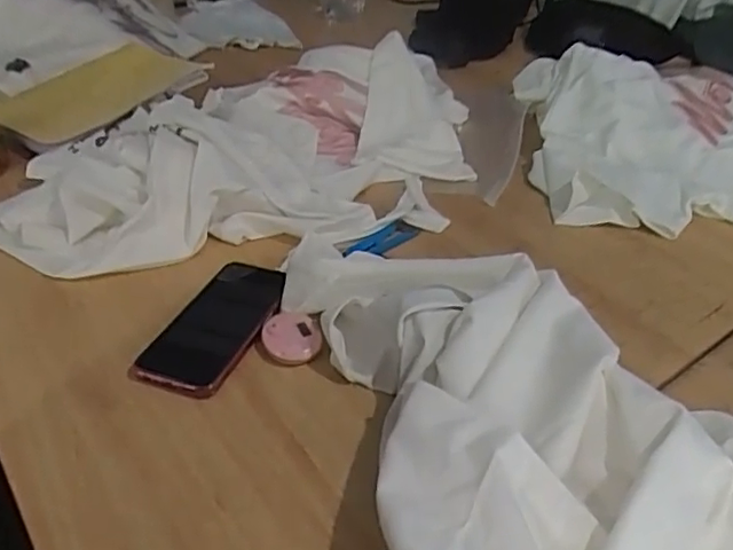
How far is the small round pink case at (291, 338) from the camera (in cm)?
58.1
